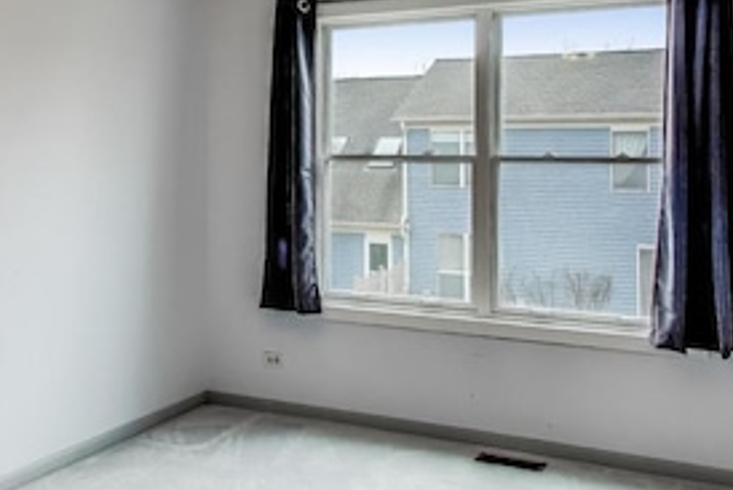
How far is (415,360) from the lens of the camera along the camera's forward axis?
4.38 metres

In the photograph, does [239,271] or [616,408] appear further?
[239,271]

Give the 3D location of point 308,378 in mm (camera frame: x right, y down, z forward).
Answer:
(-327, 728, 4627)

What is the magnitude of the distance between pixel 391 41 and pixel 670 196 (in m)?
1.64

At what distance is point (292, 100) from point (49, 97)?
1.29 metres

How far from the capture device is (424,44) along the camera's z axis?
439 centimetres

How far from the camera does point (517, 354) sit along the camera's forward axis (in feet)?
13.7

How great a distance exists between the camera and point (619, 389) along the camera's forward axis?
3.98m

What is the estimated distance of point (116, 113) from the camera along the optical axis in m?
4.03

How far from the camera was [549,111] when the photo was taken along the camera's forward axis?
4.13 metres

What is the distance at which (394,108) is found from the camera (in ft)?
14.7

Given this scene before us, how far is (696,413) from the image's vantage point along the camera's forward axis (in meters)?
3.86

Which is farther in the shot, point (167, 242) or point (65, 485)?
point (167, 242)

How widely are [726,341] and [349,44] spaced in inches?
93.5

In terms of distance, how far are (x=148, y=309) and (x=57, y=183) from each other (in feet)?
3.04

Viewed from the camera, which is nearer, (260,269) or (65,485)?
(65,485)

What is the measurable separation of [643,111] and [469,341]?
1372 millimetres

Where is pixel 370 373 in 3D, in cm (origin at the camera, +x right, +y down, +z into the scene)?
(1, 67, 449)

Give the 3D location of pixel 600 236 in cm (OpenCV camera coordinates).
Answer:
(109, -4, 407)

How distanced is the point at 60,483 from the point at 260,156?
1.99 metres

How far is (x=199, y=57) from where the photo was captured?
15.2 ft
